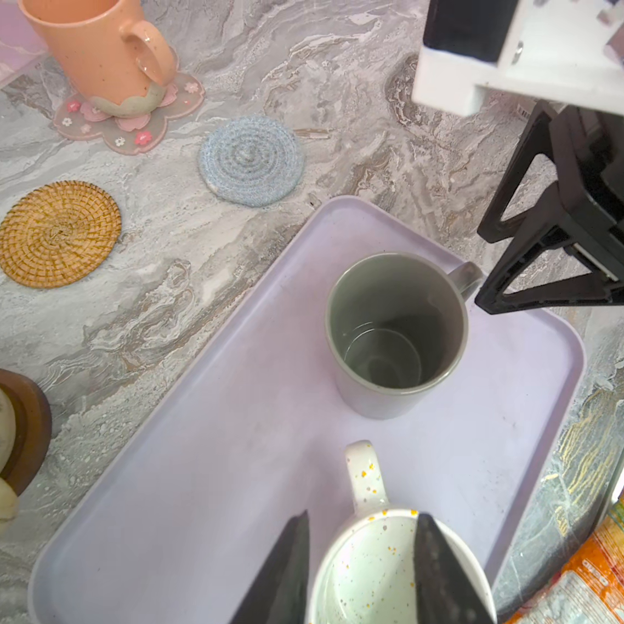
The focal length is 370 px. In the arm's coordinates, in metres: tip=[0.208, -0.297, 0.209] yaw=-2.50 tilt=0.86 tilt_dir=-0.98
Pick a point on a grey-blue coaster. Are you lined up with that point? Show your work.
Grey-blue coaster: at (251, 158)
Spot straight below the gripper: (353, 506)
Gap right in the picture ≈ -0.103 m
Gap up in the picture ≈ 0.299 m
Picture right, in the arm's axes = (cos(yaw), sin(yaw)) = (cos(-2.50), sin(-2.50)) = (-0.801, -0.598)
Picture up, in the arm's axes = (-sin(yaw), cos(yaw)) = (0.598, -0.801)
Move = gap right * picture right + gap up * picture up = -0.103 * (-0.801, -0.598) + 0.299 * (0.598, -0.801) = (0.261, -0.178) m
Target = tip + move = (0.208, -0.297) + (0.261, -0.178) = (0.469, -0.475) m
Length of the move = sqrt(0.261^2 + (-0.178)^2) = 0.316 m
Lined up (within 0.02 m)? 0.316 >= 0.02, so no
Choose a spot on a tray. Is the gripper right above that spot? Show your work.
Tray: at (145, 569)
Spot straight below the gripper: (353, 506)
Gap right in the picture ≈ -0.143 m
Gap up in the picture ≈ -0.041 m
Picture right, in the arm's axes = (cos(yaw), sin(yaw)) = (cos(-2.50), sin(-2.50)) = (-0.801, -0.598)
Picture up, in the arm's axes = (-sin(yaw), cos(yaw)) = (0.598, -0.801)
Move = gap right * picture right + gap up * picture up = -0.143 * (-0.801, -0.598) + (-0.041) * (0.598, -0.801) = (0.090, 0.118) m
Target = tip + move = (0.208, -0.297) + (0.090, 0.118) = (0.298, -0.179) m
Length of the move = sqrt(0.090^2 + 0.118^2) = 0.148 m
Lined up (within 0.02 m)? 0.148 >= 0.02, so no
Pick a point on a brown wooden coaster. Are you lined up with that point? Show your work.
Brown wooden coaster: at (32, 407)
Spot straight below the gripper: (353, 506)
Gap right in the picture ≈ -0.245 m
Gap up in the picture ≈ 0.063 m
Picture right, in the arm's axes = (cos(yaw), sin(yaw)) = (cos(-2.50), sin(-2.50)) = (-0.801, -0.598)
Picture up, in the arm's axes = (-sin(yaw), cos(yaw)) = (0.598, -0.801)
Move = gap right * picture right + gap up * picture up = -0.245 * (-0.801, -0.598) + 0.063 * (0.598, -0.801) = (0.234, 0.096) m
Target = tip + move = (0.208, -0.297) + (0.234, 0.096) = (0.442, -0.201) m
Length of the move = sqrt(0.234^2 + 0.096^2) = 0.253 m
Lined up (within 0.02 m)? 0.253 >= 0.02, so no
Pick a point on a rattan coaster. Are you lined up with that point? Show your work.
Rattan coaster: at (61, 229)
Spot straight below the gripper: (353, 506)
Gap right in the picture ≈ -0.269 m
Gap up in the picture ≈ 0.217 m
Picture right, in the arm's axes = (cos(yaw), sin(yaw)) = (cos(-2.50), sin(-2.50)) = (-0.801, -0.598)
Picture up, in the arm's axes = (-sin(yaw), cos(yaw)) = (0.598, -0.801)
Move = gap right * picture right + gap up * picture up = -0.269 * (-0.801, -0.598) + 0.217 * (0.598, -0.801) = (0.345, -0.013) m
Target = tip + move = (0.208, -0.297) + (0.345, -0.013) = (0.553, -0.310) m
Length of the move = sqrt(0.345^2 + (-0.013)^2) = 0.345 m
Lined up (within 0.02 m)? 0.345 >= 0.02, so no
